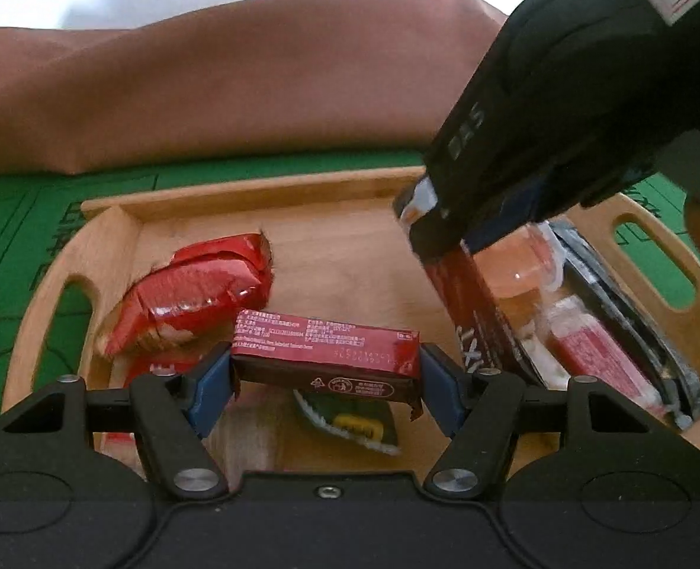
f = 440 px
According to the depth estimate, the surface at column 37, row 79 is 28.0 cm from the camera.
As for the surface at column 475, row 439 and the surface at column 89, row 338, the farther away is the surface at column 89, row 338.
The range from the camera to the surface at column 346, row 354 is 14.4 cm.
